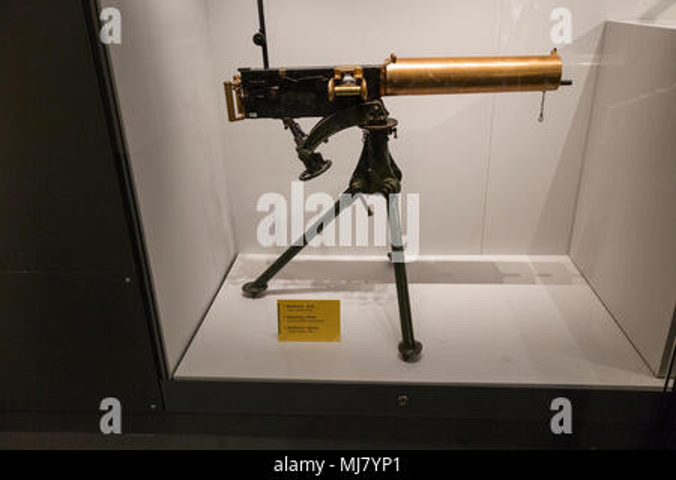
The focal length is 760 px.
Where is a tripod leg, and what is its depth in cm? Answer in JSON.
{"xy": [401, 284], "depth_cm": 242.9}
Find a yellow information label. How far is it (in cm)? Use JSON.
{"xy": [308, 320], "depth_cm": 243.6}
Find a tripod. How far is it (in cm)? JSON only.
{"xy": [359, 185], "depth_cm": 244.5}
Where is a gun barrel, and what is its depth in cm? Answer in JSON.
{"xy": [470, 75], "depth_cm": 223.5}
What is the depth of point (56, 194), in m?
2.11
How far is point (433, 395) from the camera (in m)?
2.34
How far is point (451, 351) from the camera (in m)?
2.47
